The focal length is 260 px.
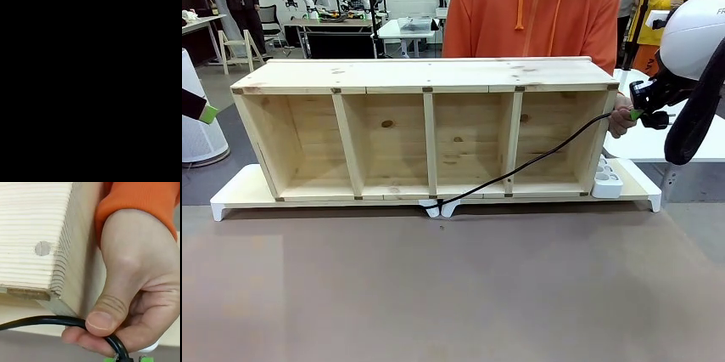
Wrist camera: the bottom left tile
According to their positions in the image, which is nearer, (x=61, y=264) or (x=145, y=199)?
(x=61, y=264)

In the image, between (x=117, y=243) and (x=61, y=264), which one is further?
(x=117, y=243)

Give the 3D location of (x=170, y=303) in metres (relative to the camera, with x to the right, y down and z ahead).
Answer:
(0.057, 0.022, 0.177)

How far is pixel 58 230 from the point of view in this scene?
128mm

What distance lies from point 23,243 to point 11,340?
37.8 centimetres

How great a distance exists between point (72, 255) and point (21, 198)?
0.04 metres

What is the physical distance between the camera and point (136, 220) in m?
0.17

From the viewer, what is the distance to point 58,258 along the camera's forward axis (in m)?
0.12

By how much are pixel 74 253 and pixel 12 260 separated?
0.130 ft

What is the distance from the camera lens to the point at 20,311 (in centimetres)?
40.1

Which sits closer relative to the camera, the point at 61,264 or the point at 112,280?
the point at 61,264

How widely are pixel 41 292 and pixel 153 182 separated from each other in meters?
0.13

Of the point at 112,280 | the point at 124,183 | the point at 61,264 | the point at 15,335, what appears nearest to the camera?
the point at 61,264

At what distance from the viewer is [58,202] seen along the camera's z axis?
134mm

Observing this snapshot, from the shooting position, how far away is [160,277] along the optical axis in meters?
0.17

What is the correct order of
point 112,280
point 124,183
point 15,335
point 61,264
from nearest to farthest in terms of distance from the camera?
point 61,264 < point 112,280 < point 124,183 < point 15,335

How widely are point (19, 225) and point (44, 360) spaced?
358mm

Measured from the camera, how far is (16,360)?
0.45 meters

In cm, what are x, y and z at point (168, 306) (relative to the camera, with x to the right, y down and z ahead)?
(5.6, 2.4, 17.7)

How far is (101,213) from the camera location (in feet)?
0.63

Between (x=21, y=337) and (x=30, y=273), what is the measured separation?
37.1cm

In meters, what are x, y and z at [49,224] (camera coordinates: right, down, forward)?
(-0.021, -0.024, 0.130)

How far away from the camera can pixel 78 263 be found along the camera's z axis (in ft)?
0.53
